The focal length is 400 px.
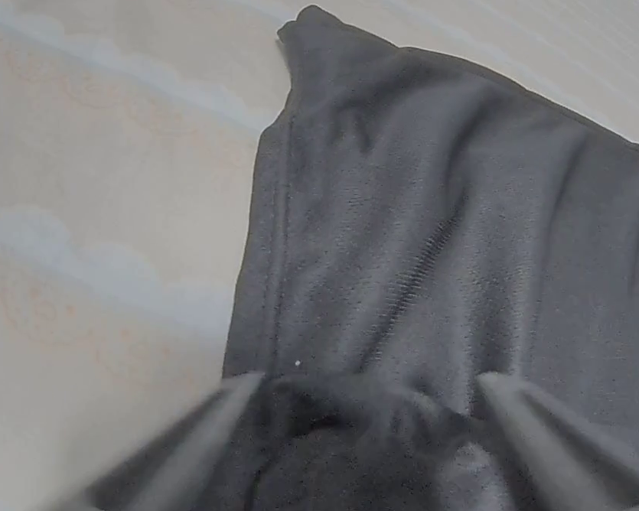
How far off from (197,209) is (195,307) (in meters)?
0.03

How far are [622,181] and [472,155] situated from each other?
0.468 feet

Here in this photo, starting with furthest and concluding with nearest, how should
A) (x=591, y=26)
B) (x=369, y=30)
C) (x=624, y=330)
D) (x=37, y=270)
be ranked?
1. (x=591, y=26)
2. (x=369, y=30)
3. (x=624, y=330)
4. (x=37, y=270)

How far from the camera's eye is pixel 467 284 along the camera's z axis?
14.5 centimetres

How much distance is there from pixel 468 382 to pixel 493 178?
0.315 ft

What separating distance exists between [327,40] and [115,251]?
0.12m

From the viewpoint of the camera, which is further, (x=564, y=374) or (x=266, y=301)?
(x=564, y=374)

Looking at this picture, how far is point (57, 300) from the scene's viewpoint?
0.11 meters

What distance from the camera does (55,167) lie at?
0.12 metres

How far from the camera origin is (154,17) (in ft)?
0.52

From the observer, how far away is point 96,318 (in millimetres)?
107

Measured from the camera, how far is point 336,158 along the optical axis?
149 mm

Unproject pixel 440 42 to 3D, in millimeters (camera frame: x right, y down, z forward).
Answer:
(77, -137, 225)

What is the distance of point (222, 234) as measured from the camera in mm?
130

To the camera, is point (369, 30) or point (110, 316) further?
point (369, 30)

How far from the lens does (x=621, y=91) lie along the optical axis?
0.31m

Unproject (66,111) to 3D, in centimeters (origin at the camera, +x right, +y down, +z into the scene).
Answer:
(-9.4, -4.9, 12.8)

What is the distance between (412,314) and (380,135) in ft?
0.24

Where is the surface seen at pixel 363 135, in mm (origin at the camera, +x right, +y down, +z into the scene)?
(18, -49, 156)

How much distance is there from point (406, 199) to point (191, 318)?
87 mm

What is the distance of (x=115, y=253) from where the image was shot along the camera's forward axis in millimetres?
116

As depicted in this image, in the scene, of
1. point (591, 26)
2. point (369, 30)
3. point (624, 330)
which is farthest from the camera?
point (591, 26)

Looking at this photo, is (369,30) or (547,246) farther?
(369,30)
